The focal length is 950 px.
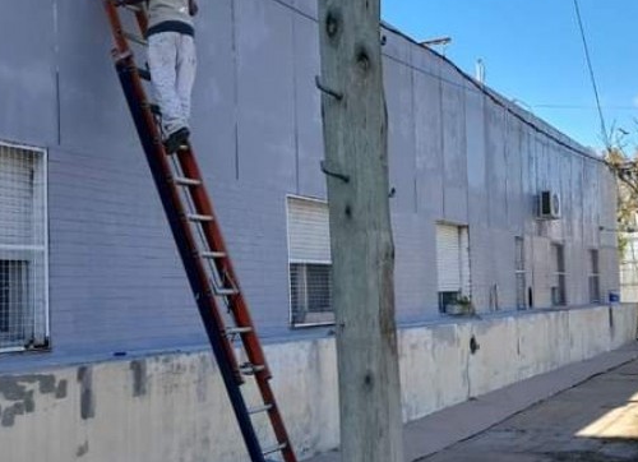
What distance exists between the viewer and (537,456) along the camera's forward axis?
9.88m

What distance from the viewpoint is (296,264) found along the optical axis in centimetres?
1078

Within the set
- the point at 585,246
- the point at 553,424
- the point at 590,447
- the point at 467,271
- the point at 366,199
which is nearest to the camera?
the point at 366,199

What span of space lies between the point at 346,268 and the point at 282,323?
20.1 feet

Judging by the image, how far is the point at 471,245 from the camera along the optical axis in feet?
53.3

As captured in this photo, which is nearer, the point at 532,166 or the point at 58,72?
the point at 58,72

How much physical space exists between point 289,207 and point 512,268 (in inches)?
349

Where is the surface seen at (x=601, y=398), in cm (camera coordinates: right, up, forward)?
(443, -263, 1469)

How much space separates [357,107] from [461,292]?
12.0m

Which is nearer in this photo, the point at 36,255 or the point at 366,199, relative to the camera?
the point at 366,199

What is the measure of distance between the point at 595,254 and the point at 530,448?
16.9 m

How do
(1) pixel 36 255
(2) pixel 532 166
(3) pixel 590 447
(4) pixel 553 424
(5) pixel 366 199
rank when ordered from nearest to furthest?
(5) pixel 366 199 → (1) pixel 36 255 → (3) pixel 590 447 → (4) pixel 553 424 → (2) pixel 532 166

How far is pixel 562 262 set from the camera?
74.0ft

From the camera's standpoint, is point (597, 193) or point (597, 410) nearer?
point (597, 410)

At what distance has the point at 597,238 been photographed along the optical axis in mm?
26477

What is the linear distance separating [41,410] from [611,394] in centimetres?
1101

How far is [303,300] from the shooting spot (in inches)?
429

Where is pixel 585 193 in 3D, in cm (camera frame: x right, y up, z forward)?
(719, 102, 2523)

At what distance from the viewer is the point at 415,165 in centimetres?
1408

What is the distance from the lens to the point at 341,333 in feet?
13.8

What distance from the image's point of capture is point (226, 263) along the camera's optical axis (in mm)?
7432

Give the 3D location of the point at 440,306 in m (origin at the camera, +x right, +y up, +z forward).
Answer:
(1.95, -1.22, 15.12)

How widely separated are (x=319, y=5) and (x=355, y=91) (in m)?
0.47
